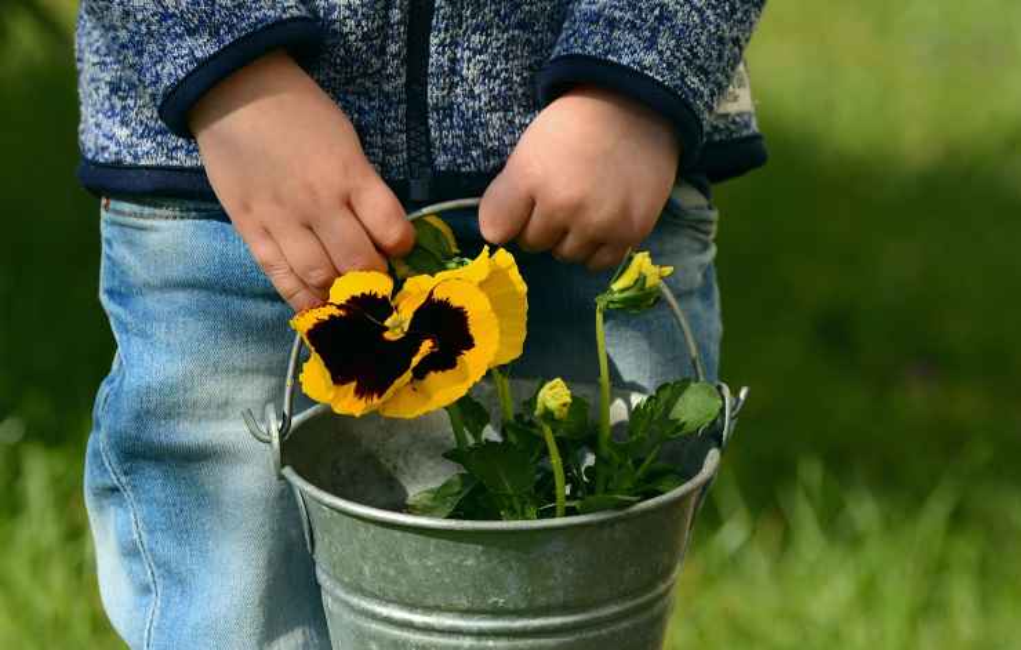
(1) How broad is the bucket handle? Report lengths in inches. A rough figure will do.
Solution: 9
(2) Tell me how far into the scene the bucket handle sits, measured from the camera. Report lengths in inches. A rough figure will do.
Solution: 41
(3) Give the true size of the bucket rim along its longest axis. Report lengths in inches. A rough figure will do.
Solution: 7
